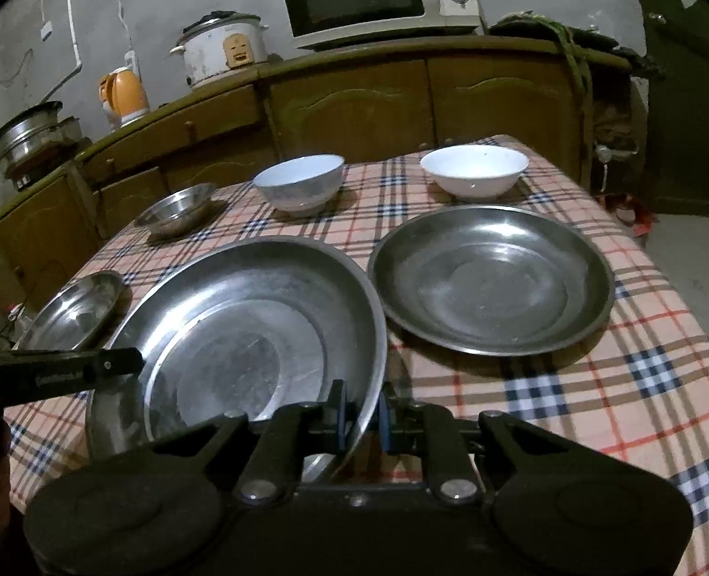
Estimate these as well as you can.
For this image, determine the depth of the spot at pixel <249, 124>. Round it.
30 inches
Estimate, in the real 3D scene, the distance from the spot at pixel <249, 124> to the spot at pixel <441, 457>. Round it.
34 inches
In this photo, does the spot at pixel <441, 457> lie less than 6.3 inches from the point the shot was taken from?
yes
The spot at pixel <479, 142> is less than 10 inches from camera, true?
no
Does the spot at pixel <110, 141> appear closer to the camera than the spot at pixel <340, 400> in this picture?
no
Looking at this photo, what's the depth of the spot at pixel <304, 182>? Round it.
16 inches
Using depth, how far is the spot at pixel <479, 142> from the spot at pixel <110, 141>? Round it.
41 inches
